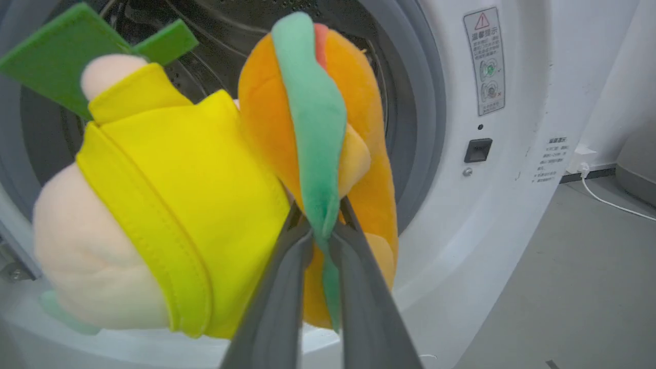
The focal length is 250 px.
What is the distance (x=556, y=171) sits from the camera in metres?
0.234

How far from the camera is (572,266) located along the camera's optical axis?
683 millimetres

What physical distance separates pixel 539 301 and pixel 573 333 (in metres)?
0.088

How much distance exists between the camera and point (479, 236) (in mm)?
263

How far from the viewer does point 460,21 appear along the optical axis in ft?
0.556

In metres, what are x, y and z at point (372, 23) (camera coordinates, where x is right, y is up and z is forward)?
(0.032, 0.105, 0.168)

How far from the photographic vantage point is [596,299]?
0.593 meters

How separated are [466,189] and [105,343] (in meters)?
0.401

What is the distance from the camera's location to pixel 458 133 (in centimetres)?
21.5

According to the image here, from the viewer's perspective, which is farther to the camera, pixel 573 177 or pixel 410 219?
pixel 573 177

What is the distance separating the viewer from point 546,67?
0.179m

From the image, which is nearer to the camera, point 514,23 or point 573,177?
point 514,23

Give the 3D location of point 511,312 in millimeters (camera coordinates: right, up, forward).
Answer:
(444, -321, 579)

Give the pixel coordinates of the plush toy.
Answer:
(179, 204)

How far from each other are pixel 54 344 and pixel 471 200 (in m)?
0.437

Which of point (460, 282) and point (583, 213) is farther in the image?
point (583, 213)

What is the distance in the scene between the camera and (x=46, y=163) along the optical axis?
185 mm

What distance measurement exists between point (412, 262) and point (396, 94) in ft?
0.632
